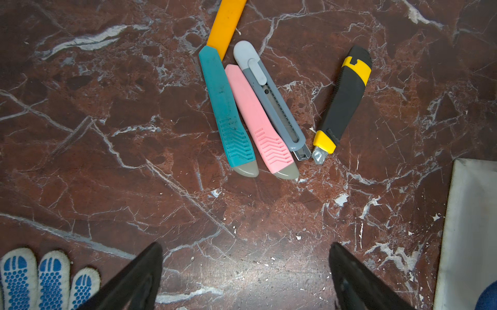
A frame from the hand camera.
Of the black-and-yellow knife at (356, 67) or the teal art knife at (237, 144), which one would someone be wrong to call the one on the left in this photo?
=> the black-and-yellow knife
Suppose something hits the pink knife at (271, 146) on the side next to the black-and-yellow knife at (356, 67). Does the pink knife at (271, 146) move right or left in the image?
=> left
When a scanner sweeps this picture from top to bottom, does it reach the black-and-yellow knife at (356, 67) later than the teal art knife at (237, 144)?
=> no
